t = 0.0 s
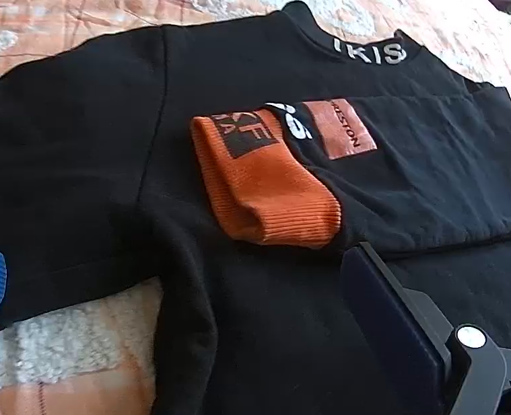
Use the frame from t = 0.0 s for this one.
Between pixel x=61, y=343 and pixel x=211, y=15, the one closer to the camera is pixel x=61, y=343.
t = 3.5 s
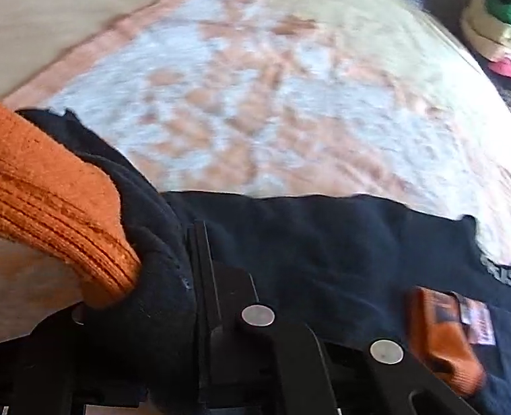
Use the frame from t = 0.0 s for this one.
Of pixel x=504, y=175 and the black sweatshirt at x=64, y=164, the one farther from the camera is pixel x=504, y=175.
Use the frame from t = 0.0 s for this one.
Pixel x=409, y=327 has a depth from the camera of 0.082 meters.
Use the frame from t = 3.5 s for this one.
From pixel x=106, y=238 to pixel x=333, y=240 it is 0.226 meters.
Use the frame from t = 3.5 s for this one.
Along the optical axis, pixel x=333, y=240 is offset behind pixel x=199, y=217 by 0.040 meters.
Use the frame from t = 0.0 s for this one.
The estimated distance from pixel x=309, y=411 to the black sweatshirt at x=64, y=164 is 0.160 meters.
